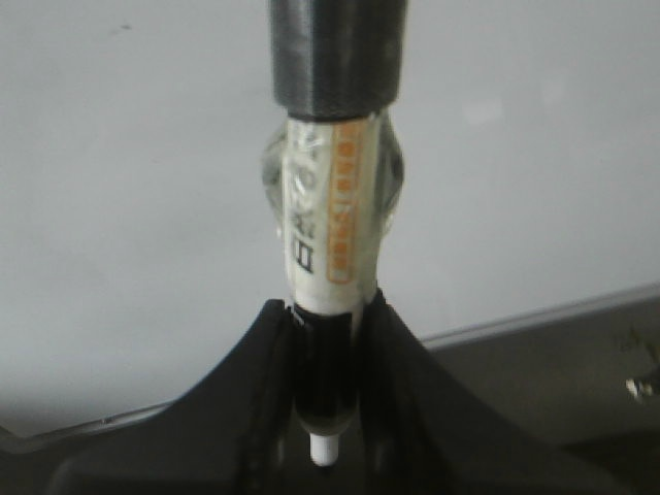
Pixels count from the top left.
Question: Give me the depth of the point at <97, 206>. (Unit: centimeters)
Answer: around 25.1 cm

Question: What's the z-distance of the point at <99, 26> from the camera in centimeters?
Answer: around 19.4 cm

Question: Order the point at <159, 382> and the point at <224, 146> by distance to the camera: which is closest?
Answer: the point at <224, 146>

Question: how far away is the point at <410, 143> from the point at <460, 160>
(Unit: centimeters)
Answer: around 3.0 cm

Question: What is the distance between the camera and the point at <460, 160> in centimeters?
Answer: around 25.8 cm

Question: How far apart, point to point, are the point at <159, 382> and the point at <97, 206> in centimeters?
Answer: around 16.7 cm

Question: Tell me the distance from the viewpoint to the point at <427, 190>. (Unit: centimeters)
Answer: around 26.9 cm

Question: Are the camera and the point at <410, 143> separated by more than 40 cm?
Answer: no

